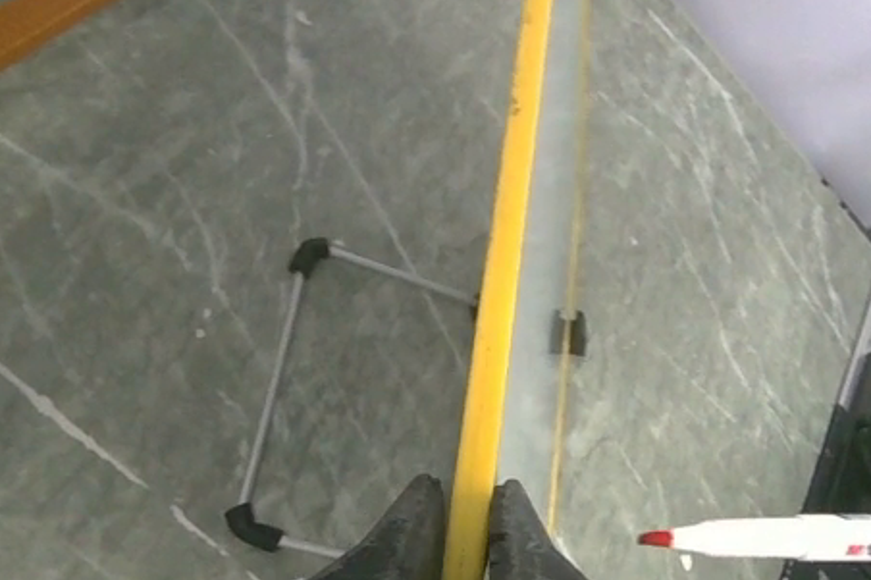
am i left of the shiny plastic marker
yep
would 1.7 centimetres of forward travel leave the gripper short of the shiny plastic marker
nope
